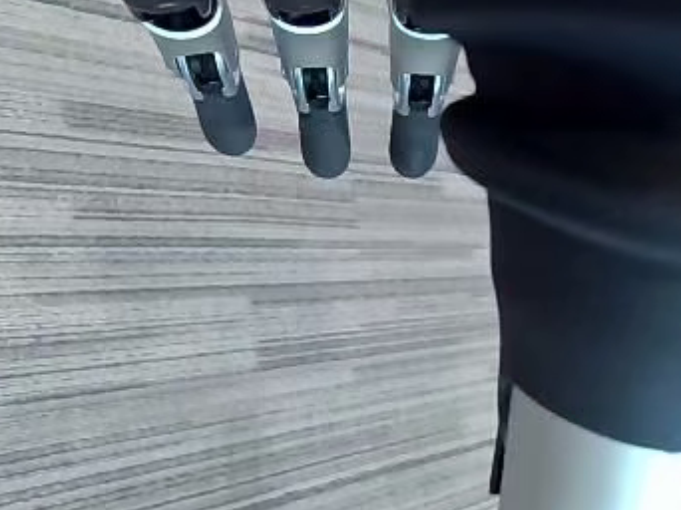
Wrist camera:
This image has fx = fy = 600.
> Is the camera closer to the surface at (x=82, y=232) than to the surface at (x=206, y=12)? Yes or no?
No.
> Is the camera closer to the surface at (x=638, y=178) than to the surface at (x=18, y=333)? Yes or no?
Yes.
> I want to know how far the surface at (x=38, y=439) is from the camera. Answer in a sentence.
From where the picture was taken, the surface at (x=38, y=439) is about 595 millimetres away.
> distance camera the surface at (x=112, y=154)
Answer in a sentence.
Looking through the camera, the surface at (x=112, y=154) is about 668 millimetres away.
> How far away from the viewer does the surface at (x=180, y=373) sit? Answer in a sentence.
Looking through the camera, the surface at (x=180, y=373) is about 664 millimetres away.
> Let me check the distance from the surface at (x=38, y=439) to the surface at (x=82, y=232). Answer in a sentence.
The 3D distance between the surface at (x=38, y=439) and the surface at (x=82, y=232) comes to 195 millimetres.
